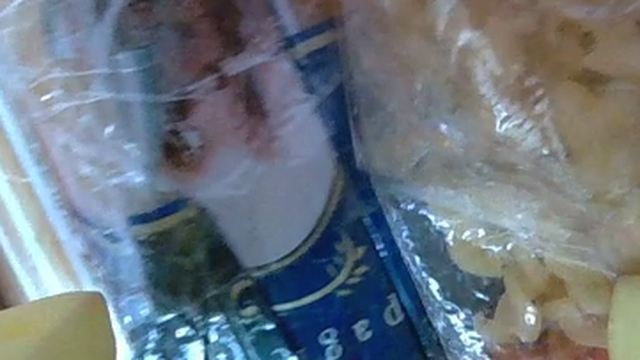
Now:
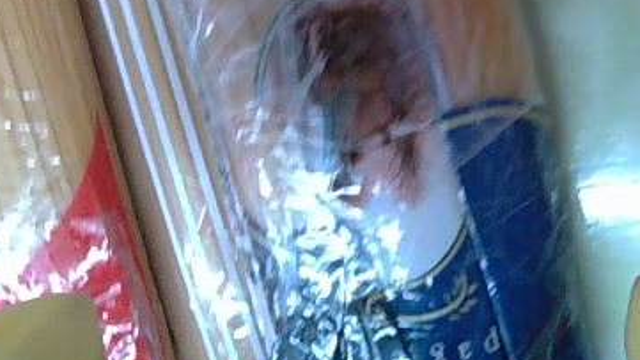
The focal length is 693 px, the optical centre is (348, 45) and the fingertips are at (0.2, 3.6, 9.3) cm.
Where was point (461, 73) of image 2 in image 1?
out of view
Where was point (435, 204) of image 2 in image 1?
[296, 155]
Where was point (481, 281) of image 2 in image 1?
[368, 241]
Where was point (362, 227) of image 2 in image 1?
[209, 198]
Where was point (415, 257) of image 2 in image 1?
[282, 226]
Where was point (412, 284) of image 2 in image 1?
[285, 261]
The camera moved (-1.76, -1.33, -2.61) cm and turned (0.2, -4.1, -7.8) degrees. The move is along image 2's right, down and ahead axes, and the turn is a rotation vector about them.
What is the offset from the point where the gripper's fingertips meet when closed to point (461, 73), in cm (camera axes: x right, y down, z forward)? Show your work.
Match in image 1: out of view, so can't triangulate
Estimated depth ~ 12.1 cm
Right of the camera = (x - centre x) * depth / focal length = (461 - 348) * 12.1 / 693 = 2.0 cm
Down from the camera = (y - centre y) * depth / focal length = (73 - 45) * 12.1 / 693 = 0.5 cm
Offset = (right, down, depth) - fingertips = (2.0, 0.5, 12.1) - (0.2, 3.6, 9.3) = (1.8, -3.1, 2.8) cm
Between the fingers? no
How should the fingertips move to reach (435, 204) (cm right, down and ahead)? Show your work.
Match in image 1: (296, 155)
Lens distortion: small
Corrected for the turn = (296, 155) rotated by (-0.2, 4.1, 7.8) degrees = (331, 152)
Shift in x = 331 - 435 = -104 px
Pixels from centre = 331 - 348 = -17 px
Depth = (focal length * move right - pixels from centre * move ahead) / shift = (693 * (-1.76) - (-17) * (-2.61)) / (-104) = (-1219.68 - 44.37) / (-104) = -1264.05 / (-104) = 12.2 cm
Right of the camera = (x - centre x) * depth / focal length = (435 - 348) * 12.2 / 693 = 1.5 cm
Down from the camera = (y - centre y) * depth / focal length = (204 - 45) * 12.2 / 693 = 2.8 cm
Offset = (right, down, depth) - fingertips = (1.5, 2.8, 12.2) - (0.2, 3.6, 9.3) = (1.3, -0.8, 2.9) cm
Between the fingers? no
